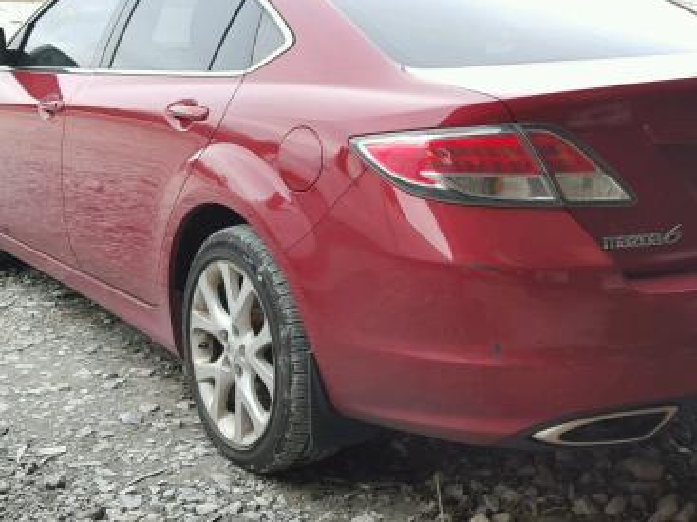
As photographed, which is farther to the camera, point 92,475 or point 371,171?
point 92,475

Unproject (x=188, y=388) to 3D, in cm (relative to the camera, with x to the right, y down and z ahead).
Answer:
(-57, 45, 412)

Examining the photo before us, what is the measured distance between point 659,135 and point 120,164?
1955mm

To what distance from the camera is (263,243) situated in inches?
124

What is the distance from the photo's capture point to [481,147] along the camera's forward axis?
256 centimetres

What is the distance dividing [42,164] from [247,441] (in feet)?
5.74

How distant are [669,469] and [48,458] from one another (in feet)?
6.11

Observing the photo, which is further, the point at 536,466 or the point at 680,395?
the point at 536,466

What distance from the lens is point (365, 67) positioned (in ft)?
9.70

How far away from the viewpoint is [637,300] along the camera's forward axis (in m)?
2.53

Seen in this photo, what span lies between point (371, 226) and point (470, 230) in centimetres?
28

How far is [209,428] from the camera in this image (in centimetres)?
351

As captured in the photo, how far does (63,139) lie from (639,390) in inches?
101

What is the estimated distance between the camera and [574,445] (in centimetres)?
264

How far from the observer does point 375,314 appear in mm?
2768

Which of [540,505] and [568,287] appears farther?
[540,505]

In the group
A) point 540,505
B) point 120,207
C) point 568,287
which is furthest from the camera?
point 120,207

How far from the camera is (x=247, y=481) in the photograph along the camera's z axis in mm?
3339

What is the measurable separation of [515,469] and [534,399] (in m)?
0.79

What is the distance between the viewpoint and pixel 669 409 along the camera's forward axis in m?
2.60

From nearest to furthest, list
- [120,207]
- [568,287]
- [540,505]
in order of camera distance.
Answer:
[568,287], [540,505], [120,207]

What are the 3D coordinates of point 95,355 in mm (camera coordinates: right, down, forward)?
(-974, 365, 4496)

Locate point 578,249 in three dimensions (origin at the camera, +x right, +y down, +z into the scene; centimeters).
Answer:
(51, -3, 252)
